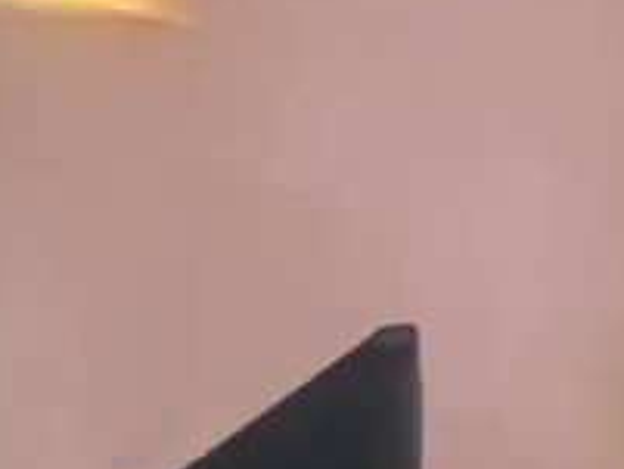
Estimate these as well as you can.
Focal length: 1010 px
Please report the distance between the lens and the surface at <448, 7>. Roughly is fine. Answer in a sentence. I'd estimate 21 cm.
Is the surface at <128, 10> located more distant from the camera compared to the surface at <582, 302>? yes
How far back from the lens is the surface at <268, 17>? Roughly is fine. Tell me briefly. Roughly 22 cm.
